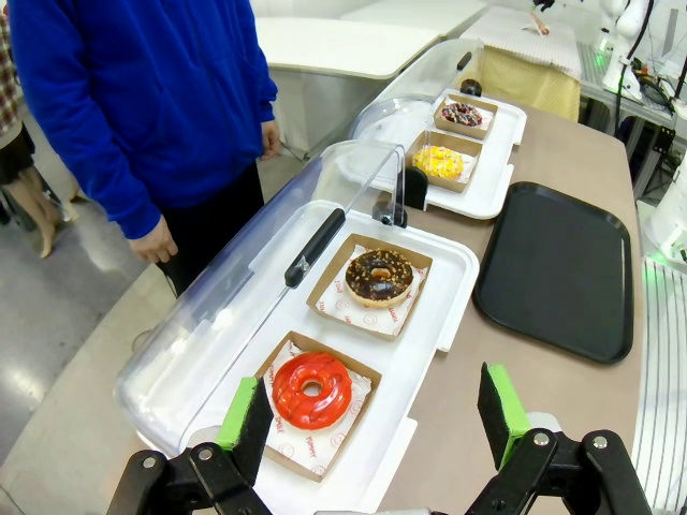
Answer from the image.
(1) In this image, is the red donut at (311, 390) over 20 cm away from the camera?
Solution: Yes
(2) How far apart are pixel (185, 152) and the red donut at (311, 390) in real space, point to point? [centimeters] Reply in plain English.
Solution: The direct distance between pixel (185, 152) and the red donut at (311, 390) works out to 50.2 cm.
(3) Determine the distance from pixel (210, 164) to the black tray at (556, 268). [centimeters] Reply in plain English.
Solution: The black tray at (556, 268) lies at a distance from pixel (210, 164) of about 66.2 cm.
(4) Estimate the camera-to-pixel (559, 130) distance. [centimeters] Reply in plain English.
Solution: Measured from the camera, pixel (559, 130) is 85.0 cm away.
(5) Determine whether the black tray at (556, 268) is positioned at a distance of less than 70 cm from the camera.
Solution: Yes
